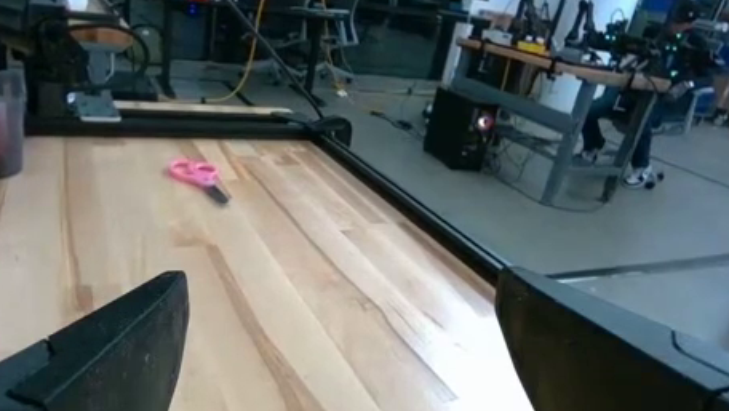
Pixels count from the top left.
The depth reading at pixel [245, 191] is 0.58 m.
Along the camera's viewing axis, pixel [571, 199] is 3.40 m out.
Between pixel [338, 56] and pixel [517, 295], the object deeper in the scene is pixel [338, 56].
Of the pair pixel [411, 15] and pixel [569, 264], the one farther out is pixel [411, 15].
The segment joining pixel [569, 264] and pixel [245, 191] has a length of 2.23 m.
